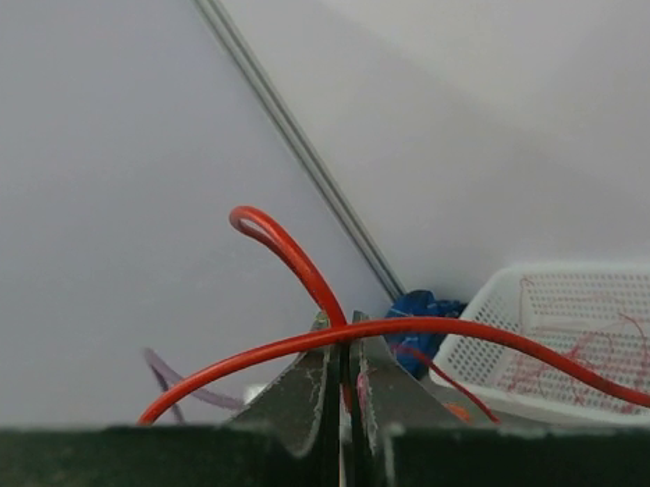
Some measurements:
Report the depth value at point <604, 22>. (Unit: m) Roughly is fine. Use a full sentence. From the lens, point <604, 22> is about 0.58 metres away.
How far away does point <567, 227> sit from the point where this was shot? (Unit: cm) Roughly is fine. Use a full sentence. Point <567, 227> is at a depth of 80 centimetres.
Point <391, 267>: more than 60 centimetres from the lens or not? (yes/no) Yes.
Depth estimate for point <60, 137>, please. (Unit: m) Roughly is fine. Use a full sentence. The depth of point <60, 137> is 0.80 metres.
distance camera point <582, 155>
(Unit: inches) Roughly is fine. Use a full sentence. Looking through the camera, point <582, 155> is about 28 inches away.
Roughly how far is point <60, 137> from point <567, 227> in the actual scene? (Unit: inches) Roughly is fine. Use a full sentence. In the real scene, point <60, 137> and point <567, 227> are separated by 30 inches, point to point.
